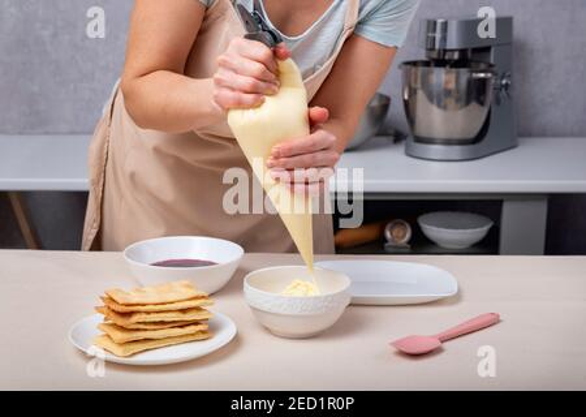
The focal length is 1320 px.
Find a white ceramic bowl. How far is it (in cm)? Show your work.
Pixel: (185, 252)
Edges: (124, 257), (238, 262)
Span in pixels = sqrt((238 - 124)^2 + (262 - 257)^2) = 114 px
Real span ≈ 17.1 cm
Depth = focal length * real span / span in pixels = 1320 * 17.1 / 114 = 198.0 cm
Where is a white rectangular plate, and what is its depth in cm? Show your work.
Pixel: (393, 282)
Edges: (315, 263), (457, 288)
Span in pixels = sqrt((457 - 315)^2 + (288 - 263)^2) = 144 px
Real span ≈ 21.6 cm
Depth = focal length * real span / span in pixels = 1320 * 21.6 / 144 = 198.0 cm
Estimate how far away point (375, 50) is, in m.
2.156
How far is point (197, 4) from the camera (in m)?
2.005
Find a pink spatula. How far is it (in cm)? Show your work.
Pixel: (444, 335)
Edges: (399, 349), (499, 317)
Span in pixels = sqrt((499 - 399)^2 + (349 - 317)^2) = 105 px
Real span ≈ 13.8 cm
Depth = focal length * real span / span in pixels = 1320 * 13.8 / 105 = 173.5 cm
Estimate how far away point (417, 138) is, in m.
3.118
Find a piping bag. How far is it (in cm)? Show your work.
Pixel: (270, 134)
Edges: (280, 61), (311, 270)
Span in pixels = sqrt((311 - 280)^2 + (270 - 61)^2) = 211 px
Real span ≈ 27.5 cm
Depth = focal length * real span / span in pixels = 1320 * 27.5 / 211 = 172.0 cm
